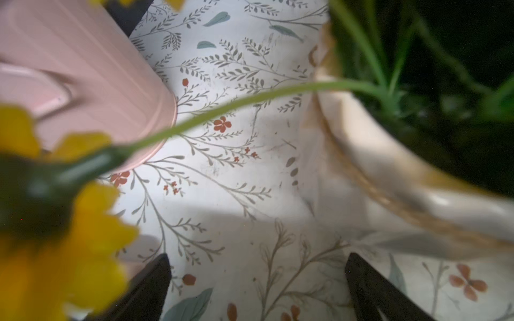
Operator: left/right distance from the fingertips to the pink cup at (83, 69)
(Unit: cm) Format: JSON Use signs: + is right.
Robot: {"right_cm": -9}
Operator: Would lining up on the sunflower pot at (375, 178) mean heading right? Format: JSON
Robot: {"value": true}
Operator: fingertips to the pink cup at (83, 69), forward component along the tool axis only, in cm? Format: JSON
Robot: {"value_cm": 4}
